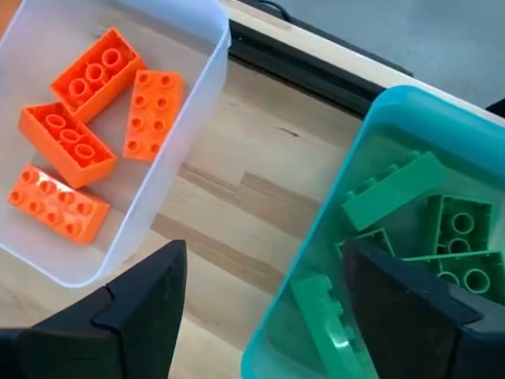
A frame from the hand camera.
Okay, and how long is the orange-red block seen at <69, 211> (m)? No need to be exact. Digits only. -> 0.07
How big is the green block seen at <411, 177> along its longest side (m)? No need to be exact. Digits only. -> 0.07
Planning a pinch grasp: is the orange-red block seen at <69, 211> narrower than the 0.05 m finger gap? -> Yes.
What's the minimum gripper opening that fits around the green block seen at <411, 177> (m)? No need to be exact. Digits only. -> 0.02
